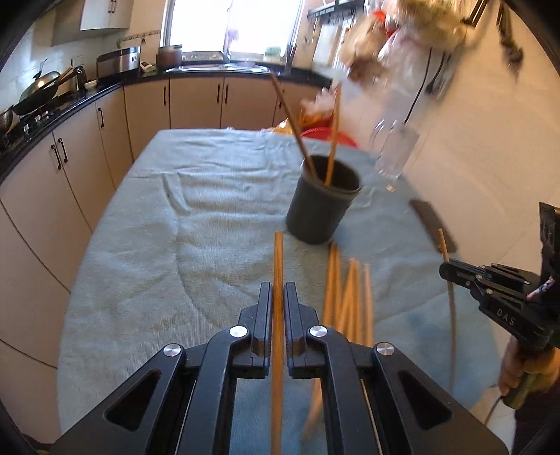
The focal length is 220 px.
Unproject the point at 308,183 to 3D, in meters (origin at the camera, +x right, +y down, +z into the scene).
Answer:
(0.035, -0.058, 0.242)

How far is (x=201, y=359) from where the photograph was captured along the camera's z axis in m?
0.061

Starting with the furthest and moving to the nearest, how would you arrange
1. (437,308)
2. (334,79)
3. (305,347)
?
(334,79)
(437,308)
(305,347)

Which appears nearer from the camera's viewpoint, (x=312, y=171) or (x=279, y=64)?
(x=312, y=171)

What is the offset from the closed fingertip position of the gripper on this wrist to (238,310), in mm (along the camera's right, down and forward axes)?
(-42, 48, 86)

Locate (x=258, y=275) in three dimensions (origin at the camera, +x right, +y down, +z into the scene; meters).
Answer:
(-0.023, 0.051, 0.251)

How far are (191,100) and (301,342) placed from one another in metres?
1.517

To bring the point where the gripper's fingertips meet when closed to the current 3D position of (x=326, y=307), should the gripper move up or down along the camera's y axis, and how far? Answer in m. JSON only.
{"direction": "down", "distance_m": 0.051}

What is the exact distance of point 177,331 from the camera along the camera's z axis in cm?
18.5

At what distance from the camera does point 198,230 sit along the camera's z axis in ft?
0.910

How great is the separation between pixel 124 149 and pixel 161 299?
5.041ft

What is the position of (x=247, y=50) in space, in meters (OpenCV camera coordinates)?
(-0.269, -1.581, 1.345)

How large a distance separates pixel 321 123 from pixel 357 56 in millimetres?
518

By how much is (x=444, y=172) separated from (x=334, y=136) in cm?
49.7

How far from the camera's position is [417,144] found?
23.41 inches

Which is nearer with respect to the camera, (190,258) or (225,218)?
(190,258)

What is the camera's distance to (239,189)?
0.352 m

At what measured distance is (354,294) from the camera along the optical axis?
0.254 m

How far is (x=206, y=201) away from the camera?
1.041 ft

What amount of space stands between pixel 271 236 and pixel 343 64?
1076mm

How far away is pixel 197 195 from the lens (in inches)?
12.66

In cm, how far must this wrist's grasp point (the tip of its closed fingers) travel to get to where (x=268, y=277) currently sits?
12.3

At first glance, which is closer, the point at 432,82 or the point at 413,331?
the point at 413,331

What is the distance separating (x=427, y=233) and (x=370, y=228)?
16.7 centimetres

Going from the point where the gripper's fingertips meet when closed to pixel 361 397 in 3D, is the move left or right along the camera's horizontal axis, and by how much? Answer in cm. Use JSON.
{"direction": "right", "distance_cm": 2.2}

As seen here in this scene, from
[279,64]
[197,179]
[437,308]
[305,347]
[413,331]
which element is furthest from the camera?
[279,64]

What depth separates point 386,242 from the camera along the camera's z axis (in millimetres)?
338
